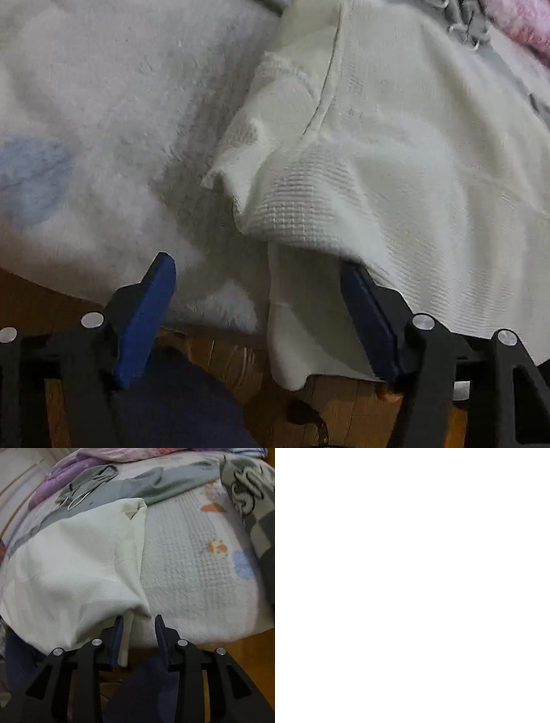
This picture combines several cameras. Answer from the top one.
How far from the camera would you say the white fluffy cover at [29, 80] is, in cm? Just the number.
14.2
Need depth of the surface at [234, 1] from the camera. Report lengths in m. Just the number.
0.229
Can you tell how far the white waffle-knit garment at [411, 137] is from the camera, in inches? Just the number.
6.5
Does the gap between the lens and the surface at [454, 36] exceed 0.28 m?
Yes.
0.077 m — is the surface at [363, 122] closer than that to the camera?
No.
